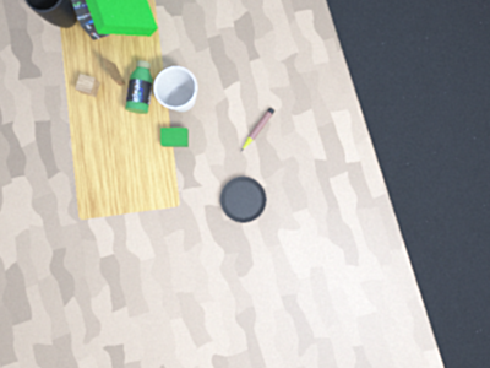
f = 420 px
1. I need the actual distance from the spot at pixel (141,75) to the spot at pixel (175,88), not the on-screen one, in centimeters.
8.0
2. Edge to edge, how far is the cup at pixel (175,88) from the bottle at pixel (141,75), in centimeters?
2.7
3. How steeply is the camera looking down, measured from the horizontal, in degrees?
87
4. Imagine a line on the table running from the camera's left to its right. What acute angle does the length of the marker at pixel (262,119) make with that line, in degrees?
54
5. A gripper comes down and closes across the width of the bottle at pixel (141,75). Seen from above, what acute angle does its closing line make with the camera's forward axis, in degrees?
83
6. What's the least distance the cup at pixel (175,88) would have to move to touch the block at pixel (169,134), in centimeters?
3.6
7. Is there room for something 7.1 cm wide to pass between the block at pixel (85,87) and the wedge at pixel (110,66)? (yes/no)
No.
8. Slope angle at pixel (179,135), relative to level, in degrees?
0
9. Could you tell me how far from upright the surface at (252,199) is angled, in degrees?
90
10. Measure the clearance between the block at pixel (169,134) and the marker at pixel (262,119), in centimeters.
11.3
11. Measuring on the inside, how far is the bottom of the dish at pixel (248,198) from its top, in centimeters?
1.1
